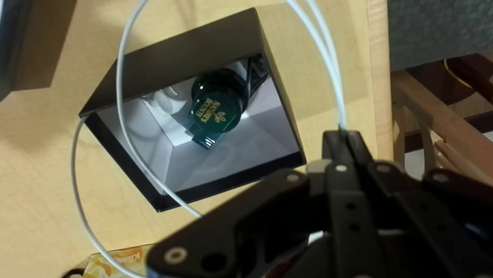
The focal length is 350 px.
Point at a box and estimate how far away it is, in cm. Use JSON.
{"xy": [257, 148], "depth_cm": 35.9}
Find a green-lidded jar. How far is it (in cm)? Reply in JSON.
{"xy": [219, 89], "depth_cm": 27.0}
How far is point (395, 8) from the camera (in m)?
0.65
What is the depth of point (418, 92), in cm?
72.2
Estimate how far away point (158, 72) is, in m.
0.28
